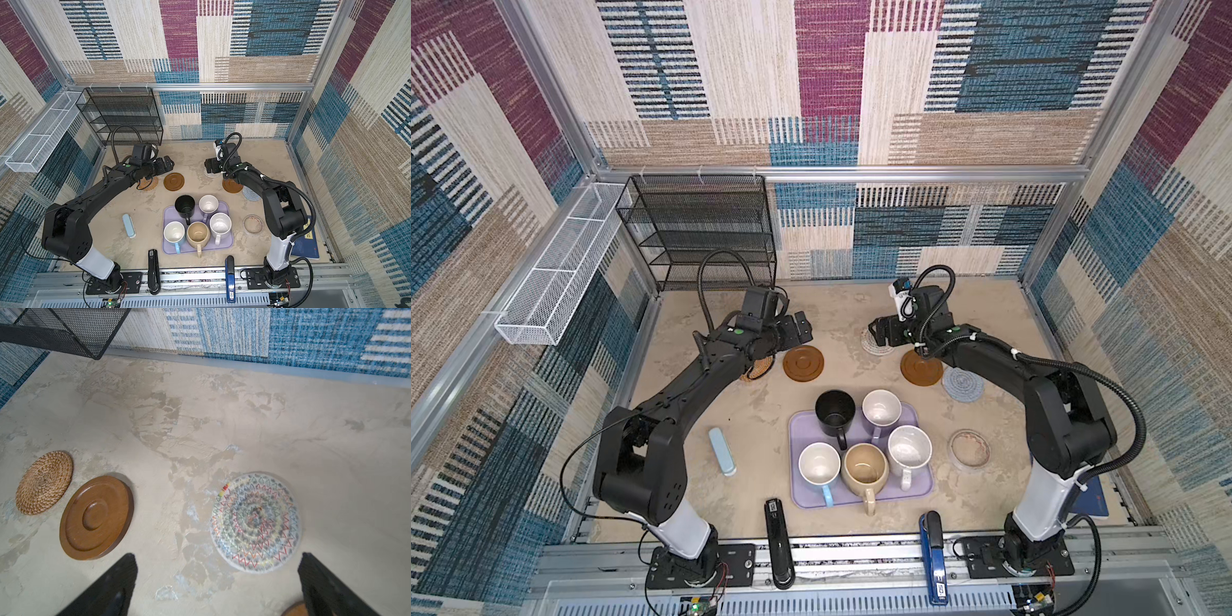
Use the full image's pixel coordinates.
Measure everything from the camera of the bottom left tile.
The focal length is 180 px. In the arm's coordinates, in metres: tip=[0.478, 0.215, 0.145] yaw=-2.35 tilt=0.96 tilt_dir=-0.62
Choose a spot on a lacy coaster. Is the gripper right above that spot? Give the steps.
Lacy coaster: pixel (255, 523)
Spot straight below the gripper: (239, 563)
Error right in the picture: about 0.021 m
Error up in the picture: about 0.040 m
Picture right, in the arm's axes = (cos(yaw), sin(yaw)) = (cos(-2.35), sin(-2.35)) = (-0.703, -0.711)
Picture up, in the arm's axes = (-sin(yaw), cos(yaw)) = (0.711, -0.703)
Move = error right * picture right + error up * picture up = 0.021 * (-0.703, -0.711) + 0.040 * (0.711, -0.703) = (0.014, -0.043) m
Goal = tip + move = (0.478, 0.215) + (0.014, -0.043) = (0.492, 0.172) m
Length of the move = sqrt(0.014^2 + (-0.043)^2) = 0.045 m
Lined up (within 0.02 m)? 0.045 >= 0.02, so no
